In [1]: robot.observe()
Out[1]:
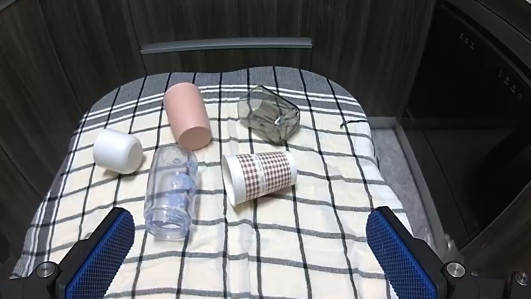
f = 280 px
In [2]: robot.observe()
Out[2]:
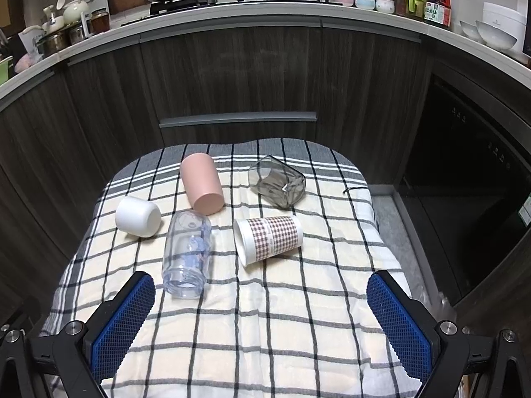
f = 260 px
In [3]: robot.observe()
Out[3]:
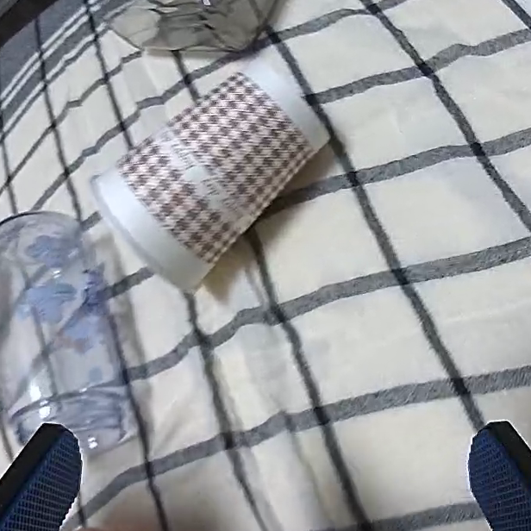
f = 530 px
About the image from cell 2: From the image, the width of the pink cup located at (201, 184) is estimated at 6.6 centimetres.
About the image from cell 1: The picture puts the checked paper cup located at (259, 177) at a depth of 35.5 centimetres.
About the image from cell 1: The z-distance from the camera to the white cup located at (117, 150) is 39.2 centimetres.
